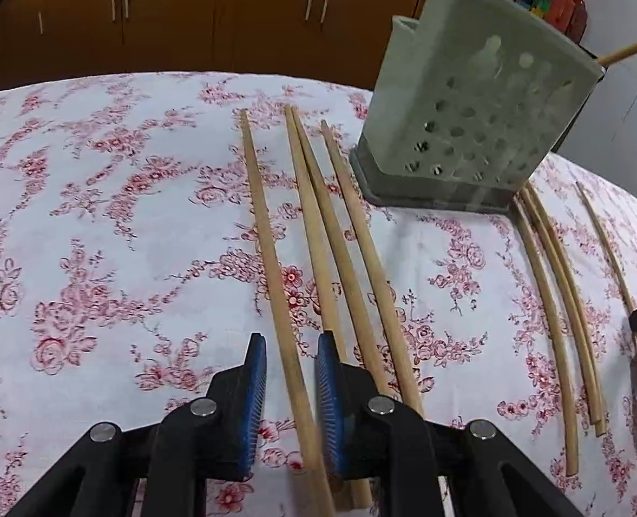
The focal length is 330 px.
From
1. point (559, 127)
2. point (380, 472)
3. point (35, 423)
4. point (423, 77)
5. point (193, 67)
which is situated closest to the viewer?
point (380, 472)

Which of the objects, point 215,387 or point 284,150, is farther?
point 284,150

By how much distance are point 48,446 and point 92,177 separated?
0.517 ft

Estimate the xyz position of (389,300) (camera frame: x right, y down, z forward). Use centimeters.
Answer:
(3.5, 2.1, 16.0)

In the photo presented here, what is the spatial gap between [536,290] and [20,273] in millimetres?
314

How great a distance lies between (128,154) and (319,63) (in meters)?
1.25

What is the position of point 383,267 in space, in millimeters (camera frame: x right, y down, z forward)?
(35, 5, 175)

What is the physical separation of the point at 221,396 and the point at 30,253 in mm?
141

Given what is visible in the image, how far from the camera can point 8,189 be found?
14.8 cm

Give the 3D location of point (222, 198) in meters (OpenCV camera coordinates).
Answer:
(-0.054, -0.034, 0.181)

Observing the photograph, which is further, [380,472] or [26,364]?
[26,364]

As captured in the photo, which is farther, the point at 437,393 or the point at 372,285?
the point at 372,285

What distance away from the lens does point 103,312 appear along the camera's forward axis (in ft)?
0.41

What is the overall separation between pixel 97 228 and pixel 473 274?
0.711 ft

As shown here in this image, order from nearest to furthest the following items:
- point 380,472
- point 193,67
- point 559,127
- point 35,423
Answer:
point 380,472, point 35,423, point 559,127, point 193,67

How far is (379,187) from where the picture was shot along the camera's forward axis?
0.20 meters

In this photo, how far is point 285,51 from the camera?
1.14 m

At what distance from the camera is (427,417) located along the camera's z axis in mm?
130

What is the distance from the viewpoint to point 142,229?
156 millimetres

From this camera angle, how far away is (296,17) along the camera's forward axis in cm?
102.0

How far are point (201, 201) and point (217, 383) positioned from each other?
0.12m

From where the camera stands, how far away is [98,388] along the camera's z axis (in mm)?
105

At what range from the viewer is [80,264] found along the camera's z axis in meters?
0.14
